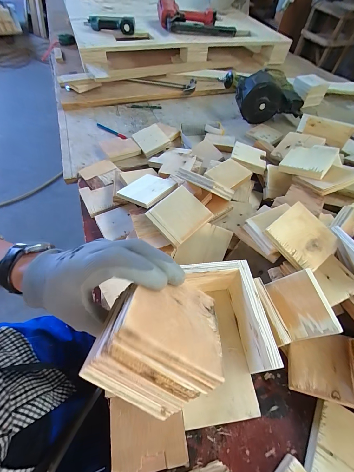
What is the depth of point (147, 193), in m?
0.443
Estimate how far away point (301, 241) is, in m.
0.335
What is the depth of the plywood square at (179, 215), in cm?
39.4
